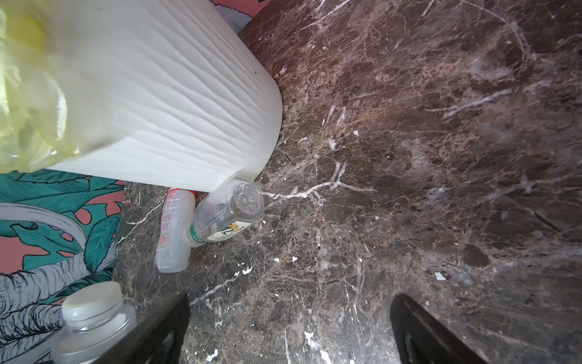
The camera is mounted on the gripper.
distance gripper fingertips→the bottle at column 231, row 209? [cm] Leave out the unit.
17.8
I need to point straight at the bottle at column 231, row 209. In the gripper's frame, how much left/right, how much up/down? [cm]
left: 7.3 / down: 5.0
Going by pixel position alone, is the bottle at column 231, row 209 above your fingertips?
yes
